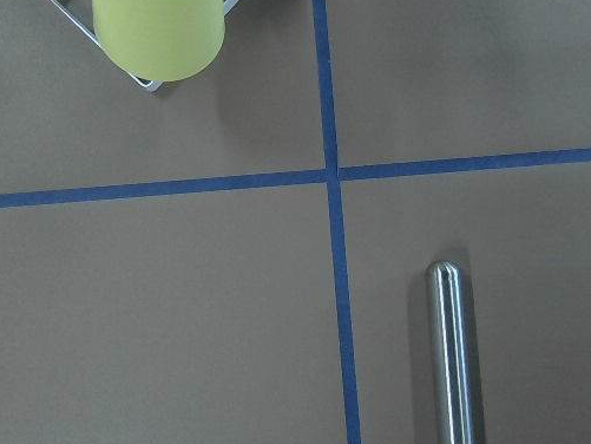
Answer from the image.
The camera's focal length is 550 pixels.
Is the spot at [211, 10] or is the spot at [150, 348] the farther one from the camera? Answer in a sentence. That's the spot at [150, 348].
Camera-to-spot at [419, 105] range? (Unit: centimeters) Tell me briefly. Estimated at 40.1 centimeters.
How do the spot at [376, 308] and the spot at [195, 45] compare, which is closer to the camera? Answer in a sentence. The closer one is the spot at [195, 45].
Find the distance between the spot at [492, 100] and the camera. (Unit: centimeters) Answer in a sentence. The depth is 40.0 centimeters.
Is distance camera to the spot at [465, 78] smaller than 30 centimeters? no
